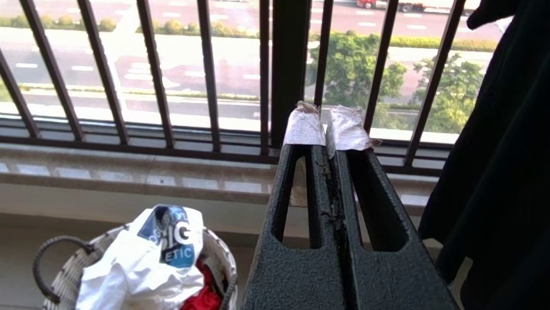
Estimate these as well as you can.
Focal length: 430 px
[request] In terms of distance from the camera, does pixel <41, 200> exceed pixel <471, 82>?
[reply] yes
[request] Which is further off, pixel <234, 52> or pixel <27, 241>?
[reply] Pixel <27, 241> is deeper.
[request] From pixel <41, 200>, how far is pixel <0, 170> in centimetres? Round it.
[reply] The distance is about 14 cm.
[request] depth from camera for pixel <101, 148>
Give it in centimetres. Round it.
[reply] It's about 117 cm away.
[request] Say the depth of pixel <0, 170>. Give it in centimetres. Round it.
[reply] It's roughly 115 cm from the lens.
